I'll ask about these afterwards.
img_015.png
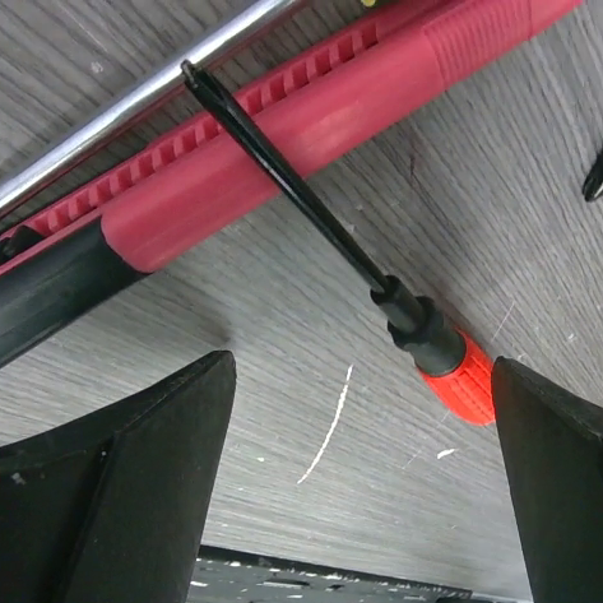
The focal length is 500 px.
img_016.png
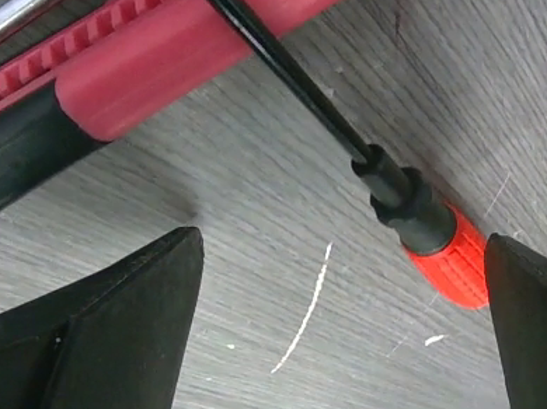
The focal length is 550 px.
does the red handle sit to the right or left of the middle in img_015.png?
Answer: Right.
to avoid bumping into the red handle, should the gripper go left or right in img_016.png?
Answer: Left.
